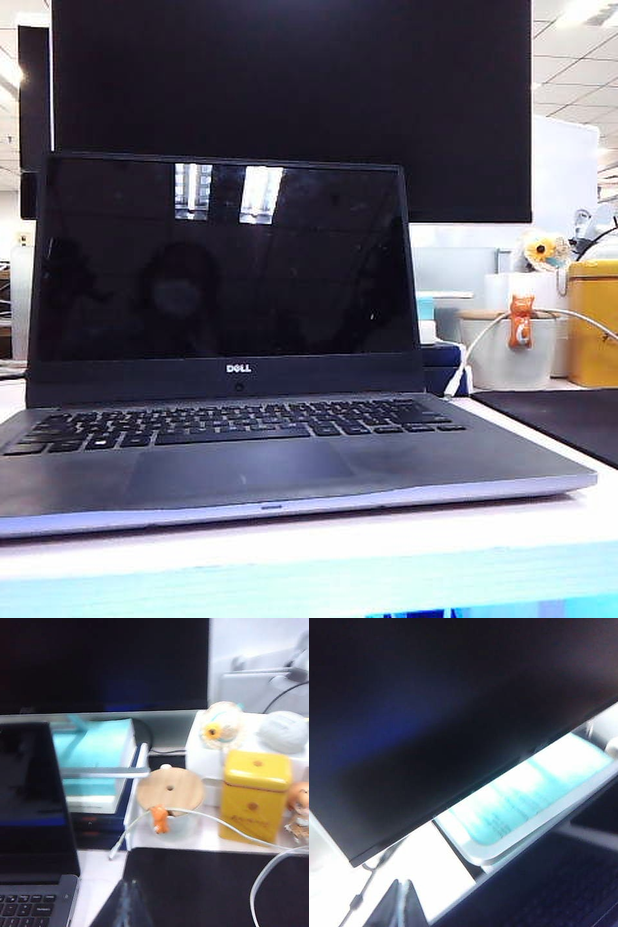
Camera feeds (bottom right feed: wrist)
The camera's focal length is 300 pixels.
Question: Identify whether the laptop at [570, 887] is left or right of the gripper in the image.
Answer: Right

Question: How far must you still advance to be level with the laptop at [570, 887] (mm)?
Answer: Roughly 214 mm

